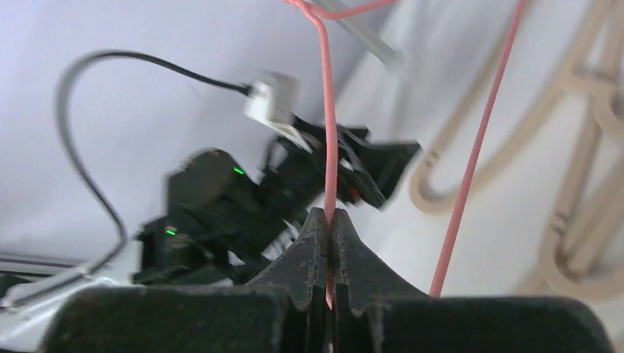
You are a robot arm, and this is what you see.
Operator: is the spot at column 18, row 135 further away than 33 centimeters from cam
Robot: Yes
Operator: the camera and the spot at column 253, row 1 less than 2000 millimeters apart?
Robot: Yes
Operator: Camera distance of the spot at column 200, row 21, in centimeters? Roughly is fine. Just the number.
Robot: 62
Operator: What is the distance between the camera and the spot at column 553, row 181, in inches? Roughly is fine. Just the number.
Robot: 15
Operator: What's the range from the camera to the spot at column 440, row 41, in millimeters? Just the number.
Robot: 555
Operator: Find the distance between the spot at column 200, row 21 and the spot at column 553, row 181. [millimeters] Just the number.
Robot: 555
